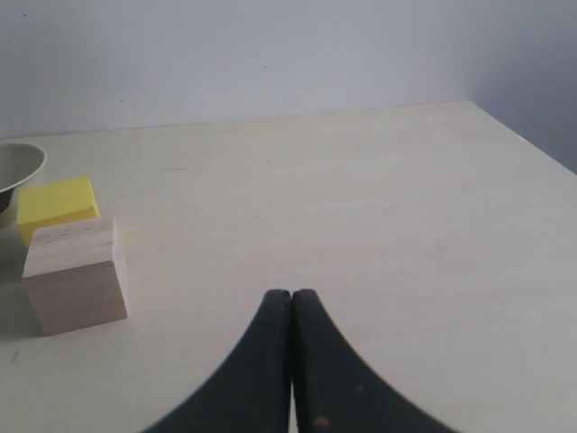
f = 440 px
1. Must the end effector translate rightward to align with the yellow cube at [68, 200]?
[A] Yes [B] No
B
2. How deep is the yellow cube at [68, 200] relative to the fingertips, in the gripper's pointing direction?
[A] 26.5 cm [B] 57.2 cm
A
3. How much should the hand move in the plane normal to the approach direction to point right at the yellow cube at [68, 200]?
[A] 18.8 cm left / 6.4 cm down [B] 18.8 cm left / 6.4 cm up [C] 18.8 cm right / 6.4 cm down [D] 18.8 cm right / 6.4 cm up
A
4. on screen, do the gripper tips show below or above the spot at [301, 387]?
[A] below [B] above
B
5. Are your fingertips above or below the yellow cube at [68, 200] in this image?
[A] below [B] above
A
